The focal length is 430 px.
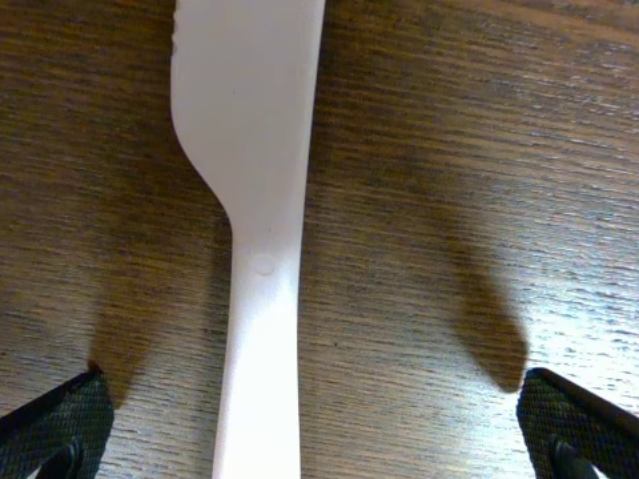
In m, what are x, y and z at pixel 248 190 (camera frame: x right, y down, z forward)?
(-0.013, -0.009, 0.078)

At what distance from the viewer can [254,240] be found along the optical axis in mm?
81

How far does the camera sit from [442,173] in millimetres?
80

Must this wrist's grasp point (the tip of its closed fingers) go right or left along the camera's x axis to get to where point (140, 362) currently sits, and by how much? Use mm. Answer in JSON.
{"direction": "left", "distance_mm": 39}

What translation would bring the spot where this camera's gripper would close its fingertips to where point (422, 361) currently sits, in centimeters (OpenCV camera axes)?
(2.4, -0.7, 0.2)

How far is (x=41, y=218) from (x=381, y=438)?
90 mm

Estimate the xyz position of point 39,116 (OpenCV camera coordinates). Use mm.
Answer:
(-48, -21, 74)

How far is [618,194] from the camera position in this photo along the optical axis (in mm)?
82

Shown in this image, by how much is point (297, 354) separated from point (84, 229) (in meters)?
0.05

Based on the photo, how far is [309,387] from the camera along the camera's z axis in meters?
0.10

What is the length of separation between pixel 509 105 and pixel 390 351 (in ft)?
0.18

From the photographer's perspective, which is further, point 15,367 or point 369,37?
point 15,367

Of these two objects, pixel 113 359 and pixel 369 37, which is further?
pixel 113 359

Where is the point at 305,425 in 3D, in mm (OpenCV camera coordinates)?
(-3, 45, 104)

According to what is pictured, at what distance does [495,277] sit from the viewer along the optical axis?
89 mm

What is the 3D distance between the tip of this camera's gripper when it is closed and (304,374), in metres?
0.005

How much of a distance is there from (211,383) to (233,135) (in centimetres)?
5.7

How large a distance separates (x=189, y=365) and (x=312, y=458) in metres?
0.04

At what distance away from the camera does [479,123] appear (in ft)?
0.25

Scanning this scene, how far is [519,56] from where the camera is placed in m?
0.07

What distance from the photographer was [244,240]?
0.08 m

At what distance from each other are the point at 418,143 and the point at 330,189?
0.02 m

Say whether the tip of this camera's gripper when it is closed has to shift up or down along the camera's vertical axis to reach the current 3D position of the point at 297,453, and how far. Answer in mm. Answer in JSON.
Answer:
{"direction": "down", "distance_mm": 18}

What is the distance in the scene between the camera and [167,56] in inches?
2.79
